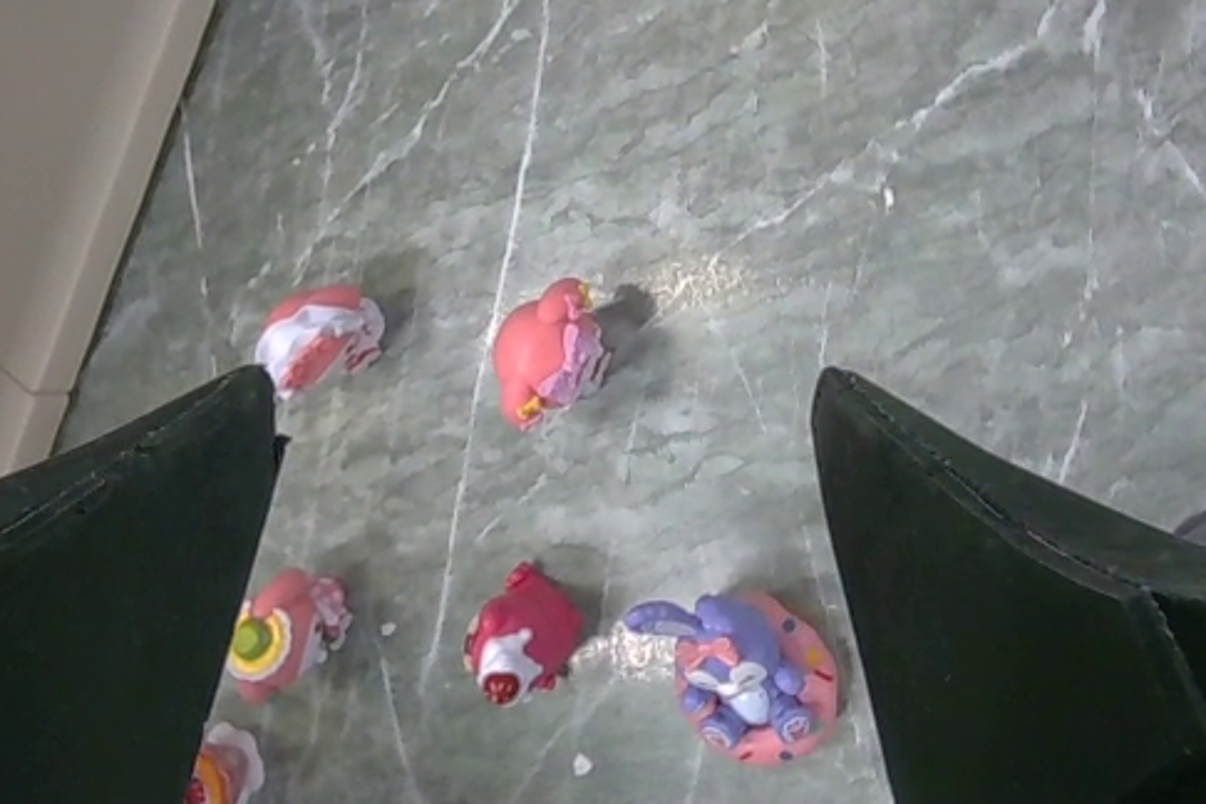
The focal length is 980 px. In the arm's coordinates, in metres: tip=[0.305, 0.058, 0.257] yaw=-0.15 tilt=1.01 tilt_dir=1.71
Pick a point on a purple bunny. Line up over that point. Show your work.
Purple bunny: at (743, 681)
Spot straight below the gripper: (840, 367)
Error right in the picture: about -0.028 m
Error up in the picture: about -0.110 m
Picture right, in the arm's axes = (cos(yaw), sin(yaw)) = (cos(-0.15), sin(-0.15)) = (0.989, -0.149)
Picture up, in the arm's axes = (-sin(yaw), cos(yaw)) = (0.149, 0.989)
Move = error right * picture right + error up * picture up = -0.028 * (0.989, -0.149) + (-0.110) * (0.149, 0.989) = (-0.044, -0.105) m
Goal = tip + move = (0.305, 0.058) + (-0.044, -0.105) = (0.261, -0.047) m
Length of the move = sqrt((-0.044)^2 + (-0.105)^2) = 0.114 m
Already lined up (within 0.02 m)? 0.114 >= 0.02, so no
